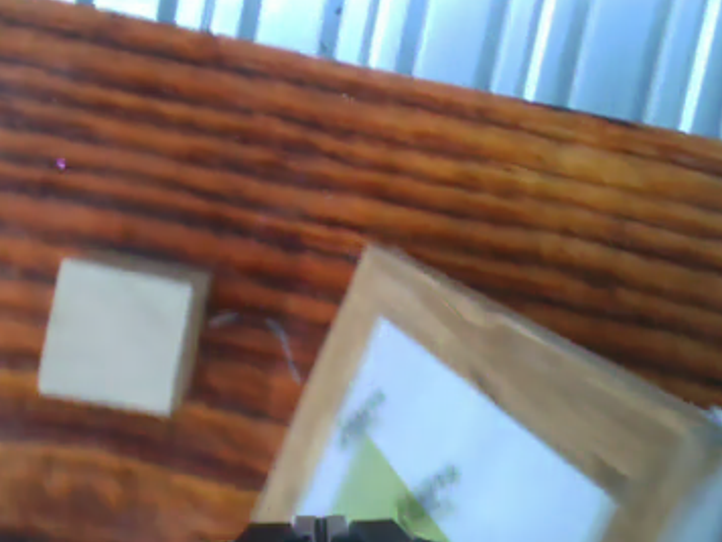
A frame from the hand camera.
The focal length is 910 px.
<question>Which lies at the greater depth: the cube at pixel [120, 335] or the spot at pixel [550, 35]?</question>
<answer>the spot at pixel [550, 35]</answer>
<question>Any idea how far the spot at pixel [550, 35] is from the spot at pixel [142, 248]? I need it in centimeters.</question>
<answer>22.7 cm</answer>
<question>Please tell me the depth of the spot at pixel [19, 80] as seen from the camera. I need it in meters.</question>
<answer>0.440 m</answer>
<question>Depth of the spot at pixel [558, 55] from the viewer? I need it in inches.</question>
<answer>18.0 in</answer>
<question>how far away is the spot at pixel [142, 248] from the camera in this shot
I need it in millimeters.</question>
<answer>450 mm</answer>
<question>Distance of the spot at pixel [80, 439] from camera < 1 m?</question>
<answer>yes</answer>
